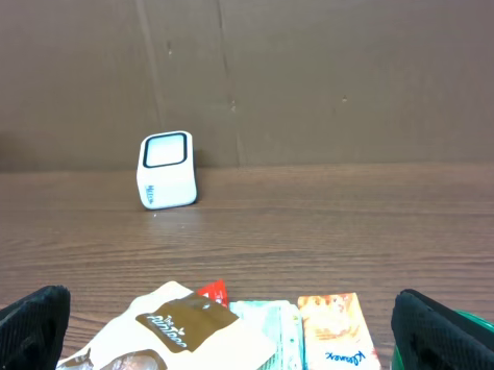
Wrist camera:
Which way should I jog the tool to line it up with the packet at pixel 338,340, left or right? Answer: Right.
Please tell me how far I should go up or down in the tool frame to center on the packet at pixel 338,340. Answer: Down by 14.7cm.
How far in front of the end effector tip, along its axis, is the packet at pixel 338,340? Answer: 11.3cm.
